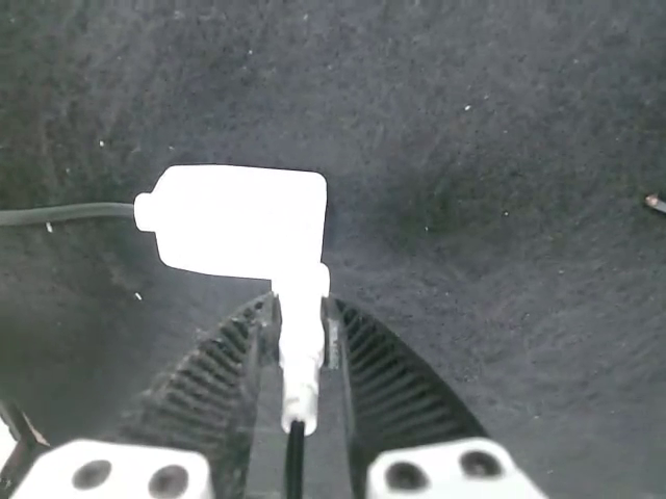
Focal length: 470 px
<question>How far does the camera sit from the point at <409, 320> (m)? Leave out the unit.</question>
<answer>0.175</answer>
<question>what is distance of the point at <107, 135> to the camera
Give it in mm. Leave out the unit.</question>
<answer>139</answer>
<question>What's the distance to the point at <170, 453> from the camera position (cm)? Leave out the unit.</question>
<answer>7.7</answer>
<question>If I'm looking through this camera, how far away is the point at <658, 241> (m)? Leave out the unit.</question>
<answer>0.148</answer>
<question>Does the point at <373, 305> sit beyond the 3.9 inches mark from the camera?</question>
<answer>yes</answer>
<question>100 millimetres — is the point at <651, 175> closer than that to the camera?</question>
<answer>no</answer>
